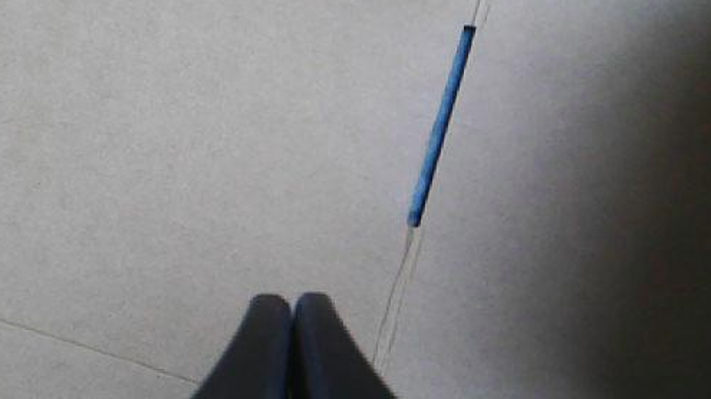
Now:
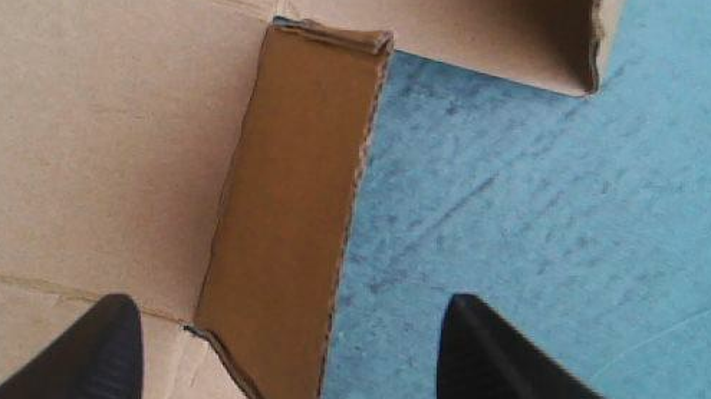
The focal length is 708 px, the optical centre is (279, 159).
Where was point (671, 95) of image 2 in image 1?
out of view
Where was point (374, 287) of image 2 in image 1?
out of view
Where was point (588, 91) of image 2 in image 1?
out of view
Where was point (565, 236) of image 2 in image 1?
out of view
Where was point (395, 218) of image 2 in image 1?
out of view
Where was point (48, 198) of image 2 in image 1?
out of view
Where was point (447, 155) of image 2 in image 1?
out of view
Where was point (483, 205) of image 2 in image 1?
out of view
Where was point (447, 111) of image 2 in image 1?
out of view
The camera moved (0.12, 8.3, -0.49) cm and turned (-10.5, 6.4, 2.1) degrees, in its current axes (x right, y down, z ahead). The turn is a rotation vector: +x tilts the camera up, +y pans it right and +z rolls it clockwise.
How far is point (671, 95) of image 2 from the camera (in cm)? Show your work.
Match in image 1: out of view, so can't triangulate
Estimated depth: about 23.0 cm
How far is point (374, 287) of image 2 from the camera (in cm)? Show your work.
Match in image 1: out of view, so can't triangulate
Estimated depth: about 22.6 cm
